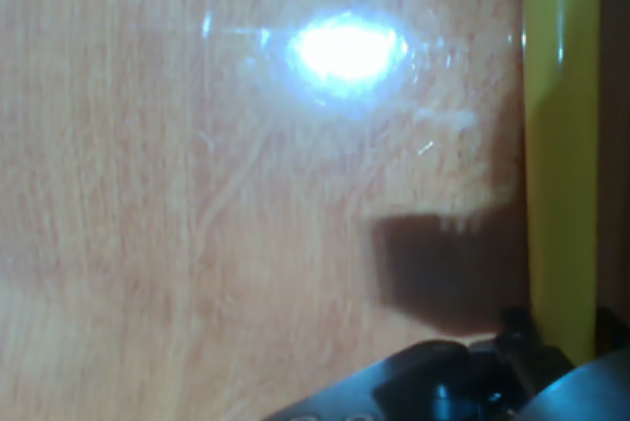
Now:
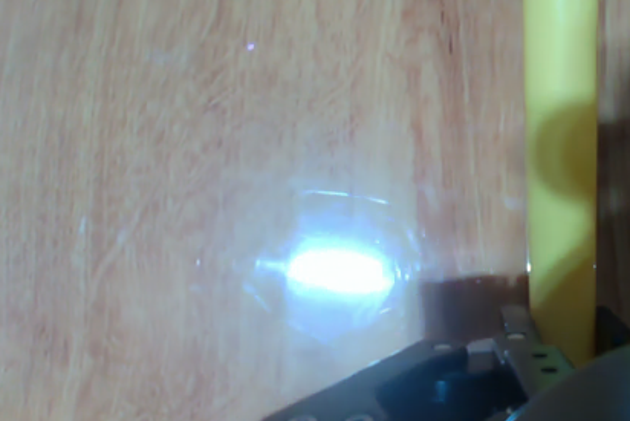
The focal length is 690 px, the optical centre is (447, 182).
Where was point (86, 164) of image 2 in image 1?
[180, 75]
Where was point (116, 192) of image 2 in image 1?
[225, 116]
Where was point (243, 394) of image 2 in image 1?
hidden
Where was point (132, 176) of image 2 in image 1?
[245, 96]
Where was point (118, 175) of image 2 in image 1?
[226, 93]
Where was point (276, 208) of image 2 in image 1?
[440, 152]
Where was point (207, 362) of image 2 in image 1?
[346, 330]
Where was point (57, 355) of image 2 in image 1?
[158, 314]
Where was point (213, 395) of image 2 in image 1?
[353, 367]
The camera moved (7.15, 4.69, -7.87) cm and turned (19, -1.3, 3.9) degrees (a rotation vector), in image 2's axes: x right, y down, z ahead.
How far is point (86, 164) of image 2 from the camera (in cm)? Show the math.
Match in image 1: (180, 75)
Lens distortion: small
Without the rotation = (180, 75) rotated by (-19, 1.3, -3.9) degrees = (197, 324)
Parallax in y = 324 - 164 = 160 px
Pixels from centre = 324 - 182 = 142 px
Depth = (focal length * move down - pixels from centre * move ahead) / parallax = (690 * 4.69 - 142 * (-7.87)) / 160 = (3236.1 - (-1117.54)) / 160 = 4353.64 / 160 = 27.2 cm
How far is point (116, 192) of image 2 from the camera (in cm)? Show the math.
Match in image 1: (225, 116)
Lens distortion: small
Without the rotation = (225, 116) rotated by (-19, 1.3, -3.9) degrees = (240, 363)
Parallax in y = 363 - 192 = 171 px
Pixels from centre = 363 - 182 = 181 px
Depth = (focal length * move down - pixels from centre * move ahead) / parallax = (690 * 4.69 - 181 * (-7.87)) / 171 = (3236.1 - (-1424.47)) / 171 = 4660.57 / 171 = 27.3 cm
